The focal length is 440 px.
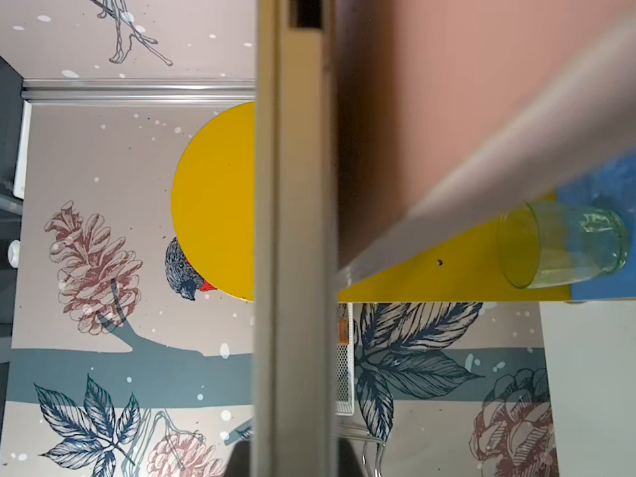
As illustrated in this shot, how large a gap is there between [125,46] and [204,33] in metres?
0.147

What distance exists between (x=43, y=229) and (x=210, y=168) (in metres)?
0.569

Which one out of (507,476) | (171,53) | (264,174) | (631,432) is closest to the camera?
(264,174)

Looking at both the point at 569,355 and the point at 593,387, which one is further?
the point at 569,355

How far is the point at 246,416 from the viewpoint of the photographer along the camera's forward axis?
81.2 cm

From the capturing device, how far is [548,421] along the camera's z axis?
83.3 cm

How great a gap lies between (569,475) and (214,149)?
69.9 centimetres

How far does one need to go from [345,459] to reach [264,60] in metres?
0.071

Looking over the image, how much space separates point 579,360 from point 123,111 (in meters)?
0.889

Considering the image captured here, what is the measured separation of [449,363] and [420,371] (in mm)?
55

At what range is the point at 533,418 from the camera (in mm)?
833

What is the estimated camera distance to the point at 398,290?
45.1 centimetres

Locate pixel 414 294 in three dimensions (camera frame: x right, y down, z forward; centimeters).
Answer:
(9.5, 5.0, 45.2)

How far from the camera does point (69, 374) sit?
80.3cm

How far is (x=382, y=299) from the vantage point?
0.449 metres

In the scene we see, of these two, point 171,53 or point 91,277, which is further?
point 91,277

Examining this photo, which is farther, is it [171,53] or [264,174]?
[171,53]

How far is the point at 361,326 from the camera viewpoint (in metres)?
0.845

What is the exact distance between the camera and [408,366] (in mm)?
838

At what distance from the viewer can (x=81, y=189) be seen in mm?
840

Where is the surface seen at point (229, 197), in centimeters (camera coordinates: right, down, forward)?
(-9.2, -4.1, 45.1)

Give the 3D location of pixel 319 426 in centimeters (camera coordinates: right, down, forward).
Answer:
(0.0, 2.2, 5.9)

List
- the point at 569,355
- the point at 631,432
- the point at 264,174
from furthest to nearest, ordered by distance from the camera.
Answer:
the point at 569,355, the point at 631,432, the point at 264,174
